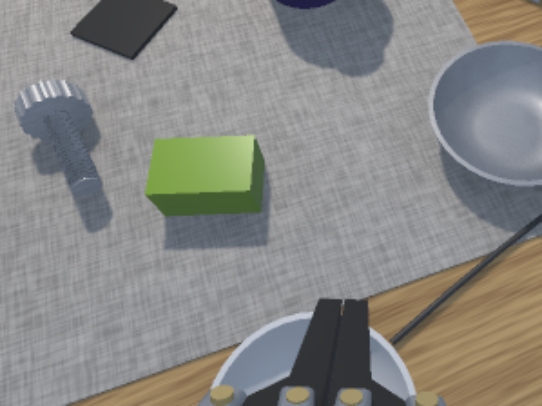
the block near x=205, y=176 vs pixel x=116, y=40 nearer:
the block near x=205, y=176
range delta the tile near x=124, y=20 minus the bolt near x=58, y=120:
5.8 centimeters
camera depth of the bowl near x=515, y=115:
30.1 centimeters
